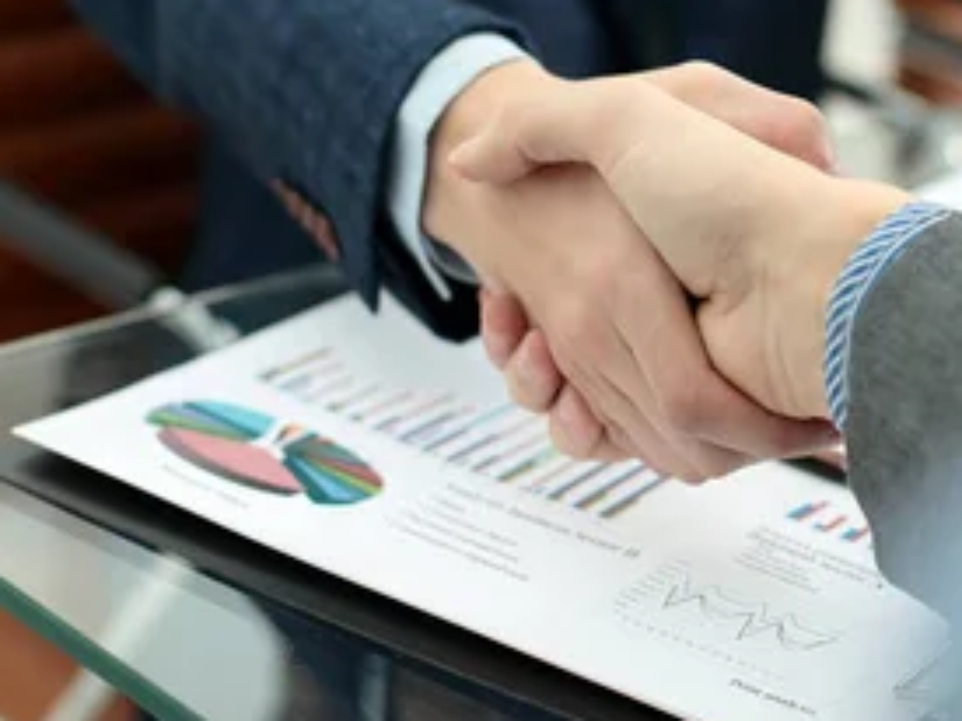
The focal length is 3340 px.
the shirt cuff seen at (421, 134) ↔ the striped shirt cuff seen at (862, 288) distance: 0.30 m
real distance point (418, 208) to point (446, 348): 0.07 m
nearest to cam (the shirt cuff seen at (421, 134)|the striped shirt cuff seen at (862, 288)): the striped shirt cuff
point (446, 348) distance from lens: 1.28 m
point (425, 169) z distance from camera: 1.24 m
